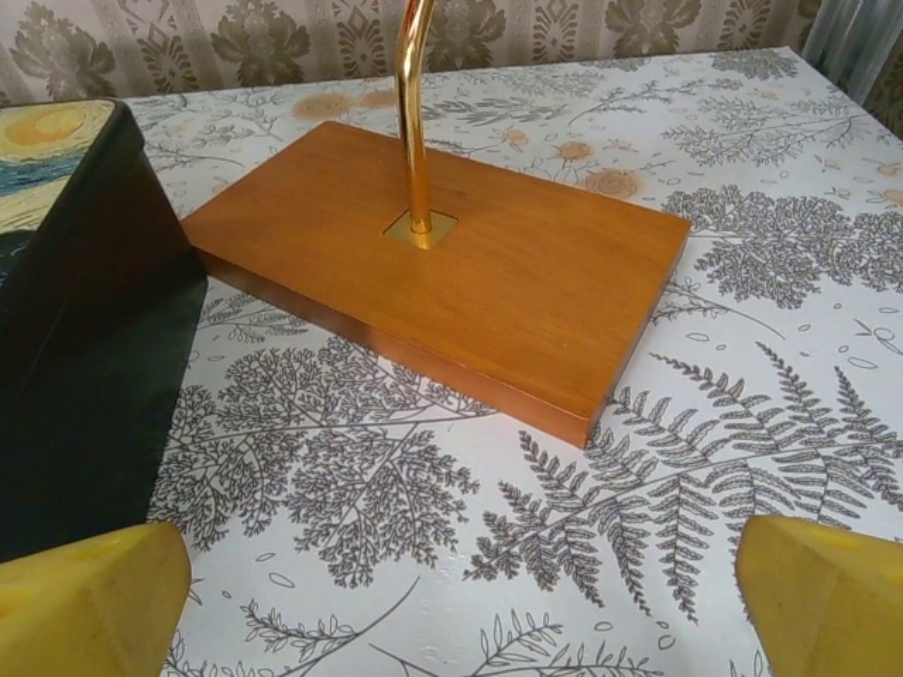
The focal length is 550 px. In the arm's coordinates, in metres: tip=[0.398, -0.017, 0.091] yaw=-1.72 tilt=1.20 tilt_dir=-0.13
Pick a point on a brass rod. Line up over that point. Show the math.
Brass rod: at (409, 113)
Going straight down, the gripper lands at: (475, 664)
Gap right in the image ≈ -0.015 m
Gap up in the image ≈ 0.163 m
Image right, in the arm's axes = (cos(yaw), sin(yaw)) = (cos(-1.72), sin(-1.72)) = (-0.149, -0.989)
Image up, in the arm's axes = (-sin(yaw), cos(yaw)) = (0.989, -0.149)
Move = gap right * image right + gap up * image up = -0.015 * (-0.149, -0.989) + 0.163 * (0.989, -0.149) = (0.163, -0.009) m
New position = tip + move = (0.398, -0.017) + (0.163, -0.009) = (0.561, -0.026) m
Length of the move = sqrt(0.163^2 + (-0.009)^2) = 0.163 m
Lined up before moving (within 0.02 m)? 0.163 >= 0.02, so no
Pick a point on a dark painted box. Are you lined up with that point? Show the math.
Dark painted box: at (78, 325)
Going straight down, the gripper lands at: (475, 664)
Gap right in the image ≈ -0.108 m
Gap up in the image ≈ 0.073 m
Image right, in the arm's axes = (cos(yaw), sin(yaw)) = (cos(-1.72), sin(-1.72)) = (-0.149, -0.989)
Image up, in the arm's axes = (-sin(yaw), cos(yaw)) = (0.989, -0.149)
Move = gap right * image right + gap up * image up = -0.108 * (-0.149, -0.989) + 0.073 * (0.989, -0.149) = (0.088, 0.096) m
New position = tip + move = (0.398, -0.017) + (0.088, 0.096) = (0.486, 0.079) m
Length of the move = sqrt(0.088^2 + 0.096^2) = 0.130 m
Lined up (within 0.02 m)? 0.130 >= 0.02, so no
